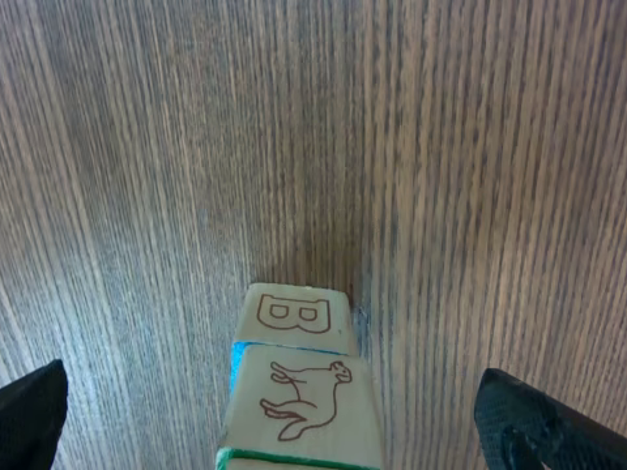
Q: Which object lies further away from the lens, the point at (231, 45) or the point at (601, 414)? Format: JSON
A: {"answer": "point at (601, 414)"}
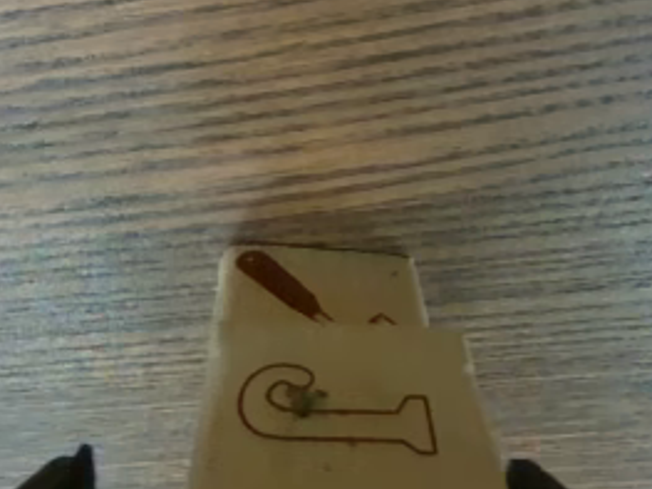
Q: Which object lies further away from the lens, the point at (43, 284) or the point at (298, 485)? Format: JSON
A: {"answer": "point at (43, 284)"}
